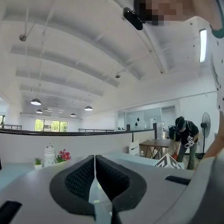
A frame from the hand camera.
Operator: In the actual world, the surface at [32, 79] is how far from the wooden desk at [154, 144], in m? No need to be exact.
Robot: 5.4
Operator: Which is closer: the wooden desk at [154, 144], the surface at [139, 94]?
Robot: wooden desk at [154, 144]
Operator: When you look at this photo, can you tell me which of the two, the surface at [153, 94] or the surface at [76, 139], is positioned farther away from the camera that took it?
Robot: surface at [153, 94]
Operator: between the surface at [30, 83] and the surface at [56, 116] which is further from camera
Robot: surface at [56, 116]
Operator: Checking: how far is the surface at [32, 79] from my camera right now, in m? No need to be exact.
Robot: 2.5
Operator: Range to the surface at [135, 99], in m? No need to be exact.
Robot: 4.3
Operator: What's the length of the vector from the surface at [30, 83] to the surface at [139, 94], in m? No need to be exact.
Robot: 6.0
